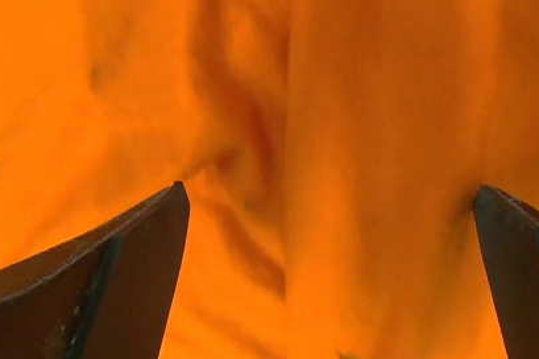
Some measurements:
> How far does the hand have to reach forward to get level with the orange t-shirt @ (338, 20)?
About 3.6cm.
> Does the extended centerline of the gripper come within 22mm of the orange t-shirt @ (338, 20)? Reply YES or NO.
NO.
